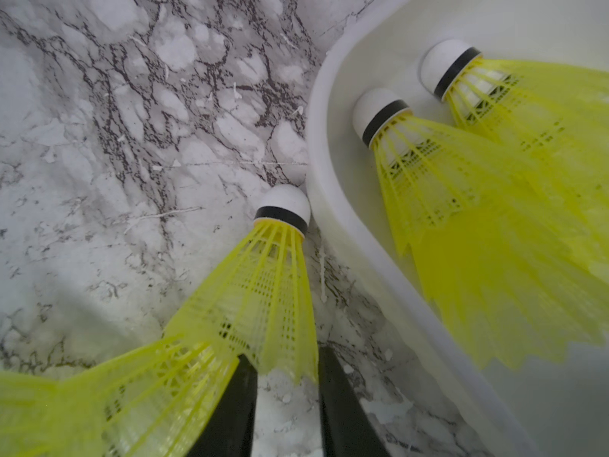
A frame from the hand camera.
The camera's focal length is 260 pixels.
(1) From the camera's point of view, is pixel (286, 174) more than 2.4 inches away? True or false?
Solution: True
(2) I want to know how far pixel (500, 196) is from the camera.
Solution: 4.4 inches
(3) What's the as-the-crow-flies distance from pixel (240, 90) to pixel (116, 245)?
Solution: 4.2 inches
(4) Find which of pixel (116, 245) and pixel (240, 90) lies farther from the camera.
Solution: Pixel (240, 90)
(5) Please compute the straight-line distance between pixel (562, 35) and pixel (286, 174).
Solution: 5.9 inches
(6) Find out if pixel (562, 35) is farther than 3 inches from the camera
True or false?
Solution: True
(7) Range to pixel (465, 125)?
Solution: 5.7 inches
